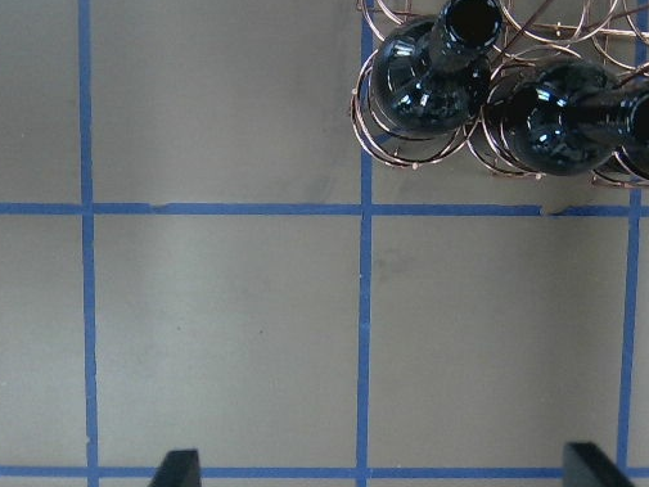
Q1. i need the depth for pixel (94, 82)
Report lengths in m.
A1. approx. 0.517 metres

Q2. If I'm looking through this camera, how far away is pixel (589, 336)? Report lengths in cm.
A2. approx. 53.1 centimetres

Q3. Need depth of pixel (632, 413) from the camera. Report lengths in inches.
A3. approx. 21.1 inches

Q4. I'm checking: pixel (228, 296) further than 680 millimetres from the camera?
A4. no

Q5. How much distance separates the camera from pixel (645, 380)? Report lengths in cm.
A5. approx. 53.4 centimetres

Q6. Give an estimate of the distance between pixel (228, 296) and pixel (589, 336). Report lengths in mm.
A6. approx. 327 millimetres

